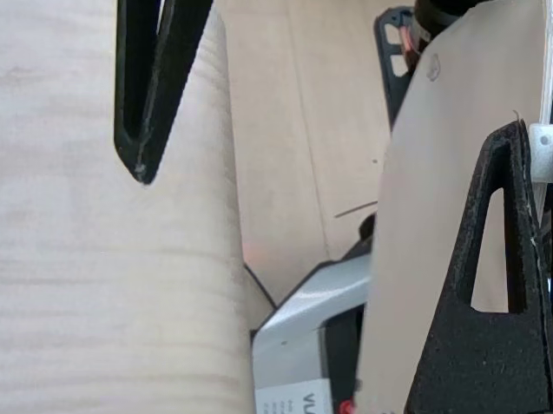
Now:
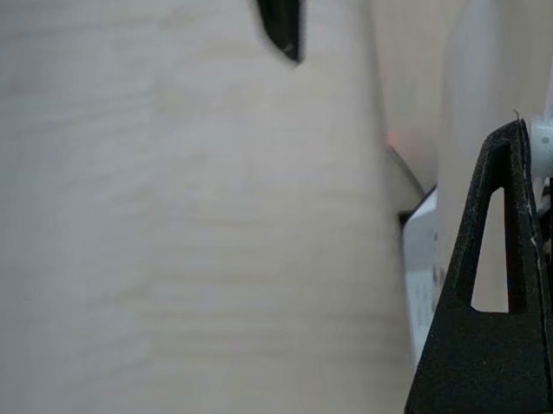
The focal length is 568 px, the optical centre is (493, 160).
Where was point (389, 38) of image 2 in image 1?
[247, 151]
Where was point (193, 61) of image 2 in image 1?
[25, 119]
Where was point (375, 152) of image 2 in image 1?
[224, 213]
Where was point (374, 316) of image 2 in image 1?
[212, 377]
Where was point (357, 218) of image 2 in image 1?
[200, 276]
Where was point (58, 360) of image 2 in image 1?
out of view
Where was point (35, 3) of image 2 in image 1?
out of view
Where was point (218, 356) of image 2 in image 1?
out of view
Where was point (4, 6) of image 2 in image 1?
out of view
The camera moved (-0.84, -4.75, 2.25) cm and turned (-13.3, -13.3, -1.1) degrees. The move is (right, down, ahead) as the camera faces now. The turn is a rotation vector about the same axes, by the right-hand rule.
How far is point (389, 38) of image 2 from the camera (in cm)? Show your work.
Match in image 1: (247, 151)
Lens distortion: small
Without the rotation = (247, 151) rotated by (13.3, 13.3, 1.1) degrees = (389, 18)
Shift in y = 18 - 38 = -20 px
Pixels from centre = 18 - 160 = -142 px
Depth = (focal length * move down - pixels from centre * move ahead) / shift = (568 * (-4.75) - (-142) * 2.25) / (-20) = (-2698 - (-319.5)) / (-20) = -2378.5 / (-20) = 118.9 cm
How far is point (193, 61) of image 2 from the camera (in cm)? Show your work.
Match in image 1: (25, 119)
Lens distortion: too large to triangulate
Depth by eye ~ 33.5 cm
